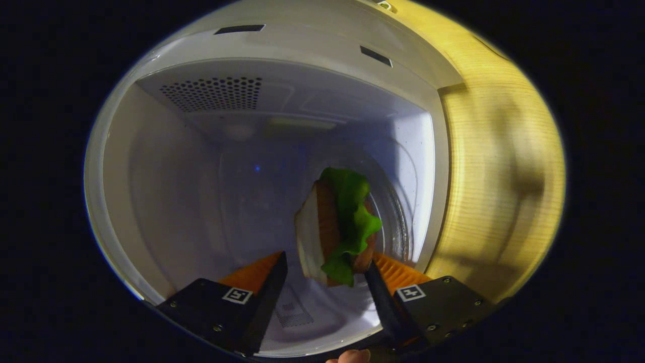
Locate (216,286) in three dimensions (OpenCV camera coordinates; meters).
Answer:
(-0.060, 0.064, 0.057)

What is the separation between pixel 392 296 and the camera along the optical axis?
6.0cm

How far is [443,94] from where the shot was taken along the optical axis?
0.092 m

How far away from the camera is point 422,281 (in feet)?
0.217

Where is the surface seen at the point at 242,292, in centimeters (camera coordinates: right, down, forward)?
(-4.4, 6.6, 5.9)

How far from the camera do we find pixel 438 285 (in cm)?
5.4

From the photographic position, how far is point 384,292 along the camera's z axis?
0.067 m

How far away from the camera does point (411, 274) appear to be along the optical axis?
0.250 ft

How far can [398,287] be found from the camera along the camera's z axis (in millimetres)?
66

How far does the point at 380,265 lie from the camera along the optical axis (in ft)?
0.311

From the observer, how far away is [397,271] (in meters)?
0.083
